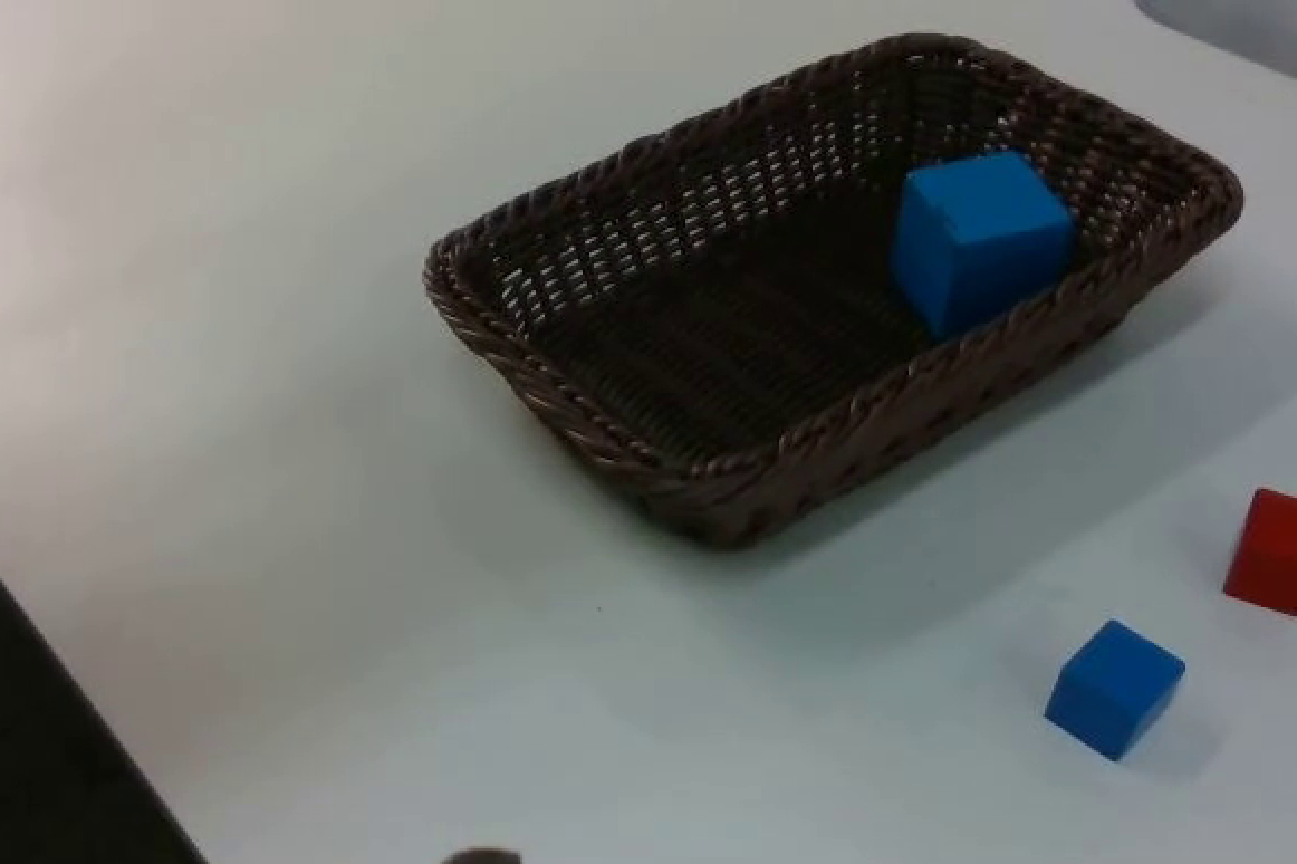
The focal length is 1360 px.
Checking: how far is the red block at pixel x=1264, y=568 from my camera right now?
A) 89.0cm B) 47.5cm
B) 47.5cm
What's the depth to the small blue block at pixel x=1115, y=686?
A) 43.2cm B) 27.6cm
A) 43.2cm
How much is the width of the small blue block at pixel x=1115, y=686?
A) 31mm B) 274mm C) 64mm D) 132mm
A) 31mm
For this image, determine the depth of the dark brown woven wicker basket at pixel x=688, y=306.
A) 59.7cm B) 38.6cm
A) 59.7cm
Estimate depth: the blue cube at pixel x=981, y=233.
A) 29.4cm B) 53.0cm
B) 53.0cm
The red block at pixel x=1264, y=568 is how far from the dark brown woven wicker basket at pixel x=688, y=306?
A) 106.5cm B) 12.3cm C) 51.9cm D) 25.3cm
D) 25.3cm
